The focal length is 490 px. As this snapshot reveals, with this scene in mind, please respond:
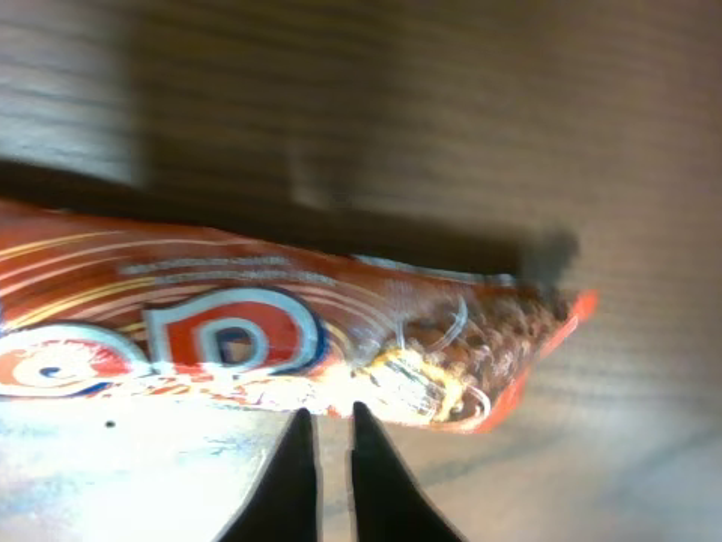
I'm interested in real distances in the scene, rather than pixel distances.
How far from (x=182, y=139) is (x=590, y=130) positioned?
9.9 cm

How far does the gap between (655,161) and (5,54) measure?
0.503 ft

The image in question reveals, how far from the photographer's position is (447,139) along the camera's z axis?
0.115m

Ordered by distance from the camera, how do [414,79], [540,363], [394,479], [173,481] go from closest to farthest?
1. [394,479]
2. [414,79]
3. [173,481]
4. [540,363]

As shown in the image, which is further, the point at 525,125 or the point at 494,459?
the point at 494,459

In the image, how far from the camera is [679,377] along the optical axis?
0.604 feet

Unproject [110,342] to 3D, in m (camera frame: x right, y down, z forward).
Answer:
(-0.047, 0.013, 0.087)

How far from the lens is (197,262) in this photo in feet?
0.302

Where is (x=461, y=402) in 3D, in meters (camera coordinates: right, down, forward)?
(0.023, 0.031, 0.118)

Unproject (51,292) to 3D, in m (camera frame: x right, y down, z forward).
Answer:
(-0.055, 0.004, 0.082)

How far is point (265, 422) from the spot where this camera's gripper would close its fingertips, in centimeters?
4.4

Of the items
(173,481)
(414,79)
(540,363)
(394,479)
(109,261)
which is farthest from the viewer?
(540,363)

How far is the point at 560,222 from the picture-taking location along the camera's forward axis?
136 millimetres

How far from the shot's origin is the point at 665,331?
17.1cm

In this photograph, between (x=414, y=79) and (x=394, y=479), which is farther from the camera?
(x=414, y=79)

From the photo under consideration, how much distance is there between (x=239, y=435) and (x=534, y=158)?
0.107 meters

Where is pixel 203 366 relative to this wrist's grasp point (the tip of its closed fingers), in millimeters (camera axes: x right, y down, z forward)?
(-23, -16, 0)

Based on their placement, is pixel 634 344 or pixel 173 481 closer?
pixel 173 481

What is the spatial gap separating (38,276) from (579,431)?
0.176 metres

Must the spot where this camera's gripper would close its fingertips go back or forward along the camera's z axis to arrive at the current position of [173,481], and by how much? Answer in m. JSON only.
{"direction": "forward", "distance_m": 0.038}

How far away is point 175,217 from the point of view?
0.335 ft

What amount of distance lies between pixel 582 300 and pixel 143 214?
12.5 centimetres

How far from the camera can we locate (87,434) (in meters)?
0.118

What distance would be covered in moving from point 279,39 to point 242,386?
0.070 metres

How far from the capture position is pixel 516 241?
134 mm

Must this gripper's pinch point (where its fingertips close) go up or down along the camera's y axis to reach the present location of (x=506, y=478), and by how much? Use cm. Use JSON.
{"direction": "down", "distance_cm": 3.9}

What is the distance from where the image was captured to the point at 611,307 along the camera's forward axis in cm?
15.7
